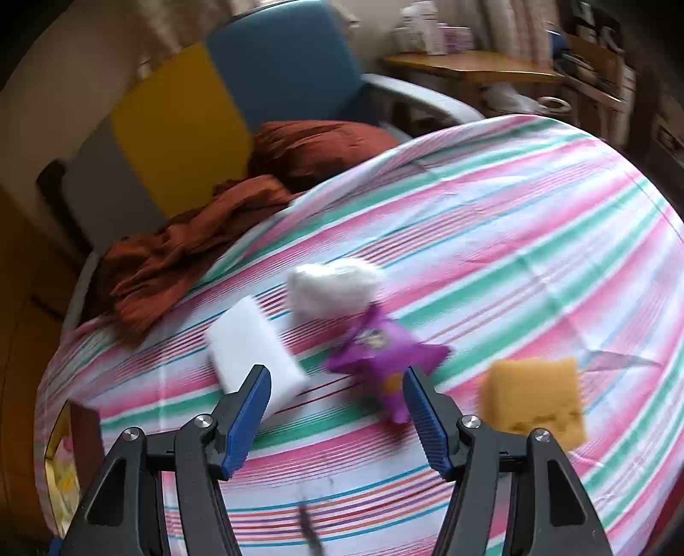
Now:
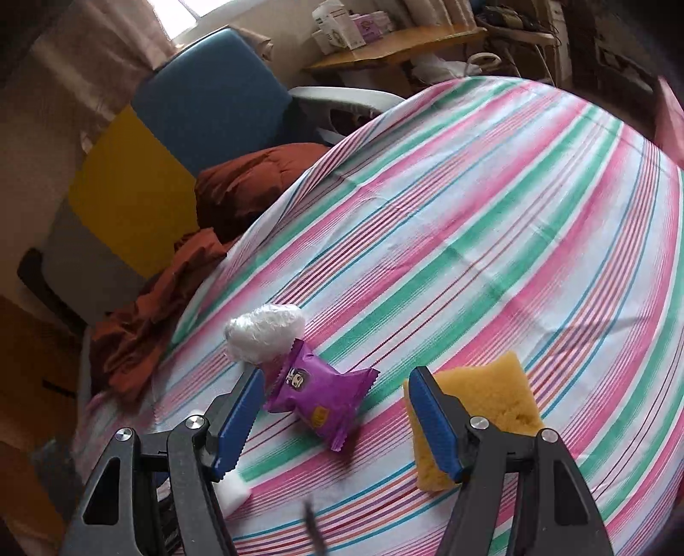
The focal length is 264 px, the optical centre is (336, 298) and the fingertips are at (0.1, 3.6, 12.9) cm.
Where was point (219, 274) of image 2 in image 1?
[277, 221]
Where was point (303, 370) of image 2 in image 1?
[381, 332]
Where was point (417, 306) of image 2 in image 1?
[488, 300]
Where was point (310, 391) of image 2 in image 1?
[386, 354]
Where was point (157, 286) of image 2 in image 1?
[201, 218]
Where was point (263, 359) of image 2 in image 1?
[326, 314]
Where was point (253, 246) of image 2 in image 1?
[322, 203]
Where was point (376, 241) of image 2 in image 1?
[455, 233]
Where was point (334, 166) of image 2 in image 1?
[418, 154]
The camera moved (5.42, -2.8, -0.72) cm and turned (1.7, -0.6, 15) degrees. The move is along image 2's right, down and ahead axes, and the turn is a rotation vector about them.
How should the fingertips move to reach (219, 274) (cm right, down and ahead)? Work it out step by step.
In image 1: (277, 221)
Lens distortion: too large to triangulate
Depth by eye ≈ 27.5 cm
Right of the camera ≈ -13.1 cm
Down from the camera ≈ -2.7 cm
From the fingertips = (right, down, depth) - fingertips = (-13.1, -2.7, 27.5) - (0.1, 3.6, 12.9) = (-13.2, -6.3, 14.6) cm
Between the fingers? no
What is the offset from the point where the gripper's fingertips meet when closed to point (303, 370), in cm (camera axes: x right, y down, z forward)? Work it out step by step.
In image 1: (381, 332)
Lens distortion: small
With the camera's turn undone = (381, 332) rotated by (-1.7, 0.6, -15) degrees = (392, 327)
Shift in x = 392 - 303 = 89 px
Pixels from centre = 392 - 336 = 56 px
Depth = (focal length × move right - pixels from centre × move ahead) / shift = (264 × 5.42 - 56 × (-0.72)) / 89 = (1430.88 - (-40.32)) / 89 = 1471.2 / 89 = 16.5 cm
Right of the camera = (x - centre x) × depth / focal length = (303 - 336) × 16.5 / 264 = -2.1 cm
Down from the camera = (y - centre y) × depth / focal length = (370 - 298) × 16.5 / 264 = 4.5 cm
From the fingertips = (right, down, depth) - fingertips = (-2.1, 4.5, 16.5) - (0.1, 3.6, 12.9) = (-2.2, 0.9, 3.6) cm
Between the fingers? no
